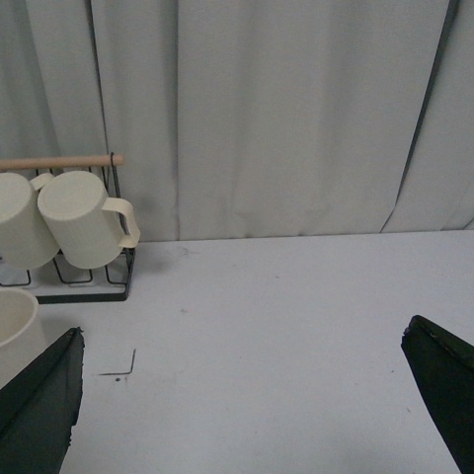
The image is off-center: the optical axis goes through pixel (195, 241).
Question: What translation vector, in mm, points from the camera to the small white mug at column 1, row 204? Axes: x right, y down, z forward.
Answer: (-210, -40, 422)

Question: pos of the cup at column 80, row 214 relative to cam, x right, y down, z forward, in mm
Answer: (-122, -29, 415)

